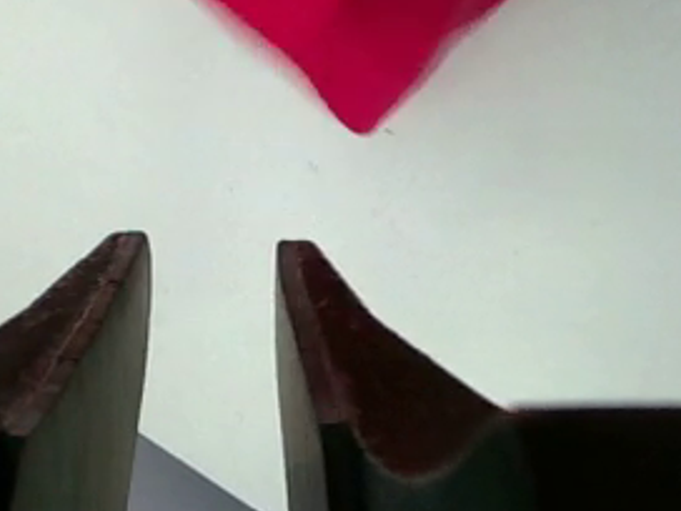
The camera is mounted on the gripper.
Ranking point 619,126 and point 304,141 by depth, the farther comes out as point 304,141.
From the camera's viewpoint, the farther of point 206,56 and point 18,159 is point 18,159.
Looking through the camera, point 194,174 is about 26 centimeters away.
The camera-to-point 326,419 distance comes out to 9 centimeters.
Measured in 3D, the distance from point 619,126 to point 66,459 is 14 centimeters.
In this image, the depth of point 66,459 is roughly 10 centimeters.
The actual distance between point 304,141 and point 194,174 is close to 4 centimeters.
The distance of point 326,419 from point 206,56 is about 15 centimeters.
